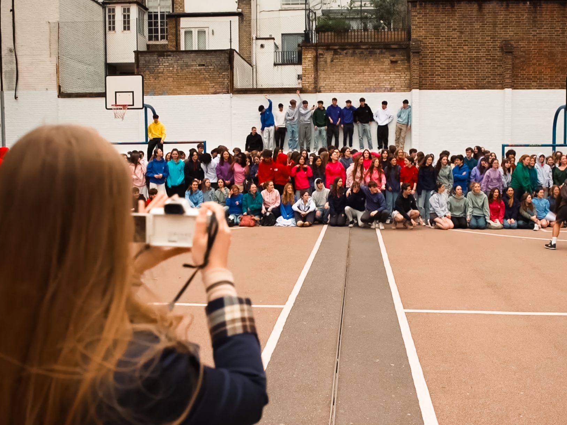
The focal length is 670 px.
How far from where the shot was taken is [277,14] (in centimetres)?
3637

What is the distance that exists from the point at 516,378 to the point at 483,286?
13.8 feet

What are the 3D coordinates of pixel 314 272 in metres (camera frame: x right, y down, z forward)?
(0.51, 0.97, 10.91)

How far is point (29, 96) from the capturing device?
30050 mm

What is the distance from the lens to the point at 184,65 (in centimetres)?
2810

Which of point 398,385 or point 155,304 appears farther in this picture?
point 398,385

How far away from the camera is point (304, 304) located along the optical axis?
8.53 m

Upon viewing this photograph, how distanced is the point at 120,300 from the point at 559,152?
63.6ft

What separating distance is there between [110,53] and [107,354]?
35.0 m

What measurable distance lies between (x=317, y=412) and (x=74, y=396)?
3850 millimetres

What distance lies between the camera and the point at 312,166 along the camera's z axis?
64.0ft

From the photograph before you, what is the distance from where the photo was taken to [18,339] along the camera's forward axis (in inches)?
57.5

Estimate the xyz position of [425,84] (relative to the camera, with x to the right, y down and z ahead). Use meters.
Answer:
(5.69, -5.14, 26.59)

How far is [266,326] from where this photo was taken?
744 centimetres

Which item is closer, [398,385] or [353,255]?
[398,385]

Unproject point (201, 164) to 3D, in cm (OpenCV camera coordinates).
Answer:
(-254, -150, 2104)

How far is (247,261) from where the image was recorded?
12059mm

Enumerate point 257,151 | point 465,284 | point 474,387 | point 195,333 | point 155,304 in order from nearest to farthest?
point 155,304, point 474,387, point 195,333, point 465,284, point 257,151

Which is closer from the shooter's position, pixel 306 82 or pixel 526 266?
pixel 526 266

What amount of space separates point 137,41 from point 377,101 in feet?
47.1

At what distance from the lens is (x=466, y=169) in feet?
61.0

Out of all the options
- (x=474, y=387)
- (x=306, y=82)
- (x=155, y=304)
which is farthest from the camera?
(x=306, y=82)

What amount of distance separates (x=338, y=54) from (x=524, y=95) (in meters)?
7.69
